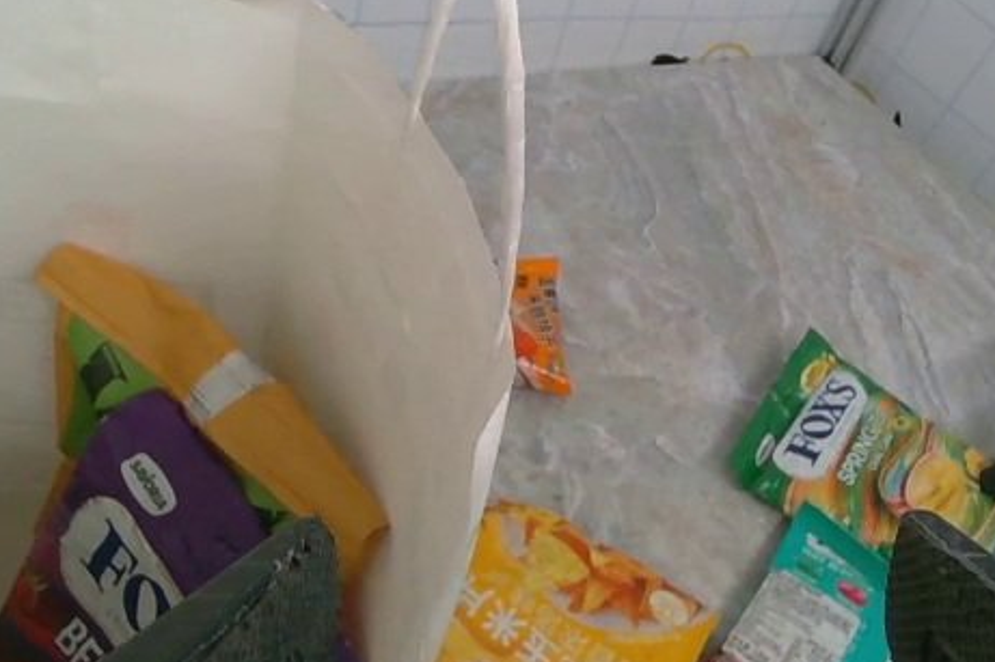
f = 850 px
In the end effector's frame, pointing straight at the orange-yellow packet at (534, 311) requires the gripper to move down.
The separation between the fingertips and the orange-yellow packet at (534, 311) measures 426 mm.
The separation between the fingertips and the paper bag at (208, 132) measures 220 mm.
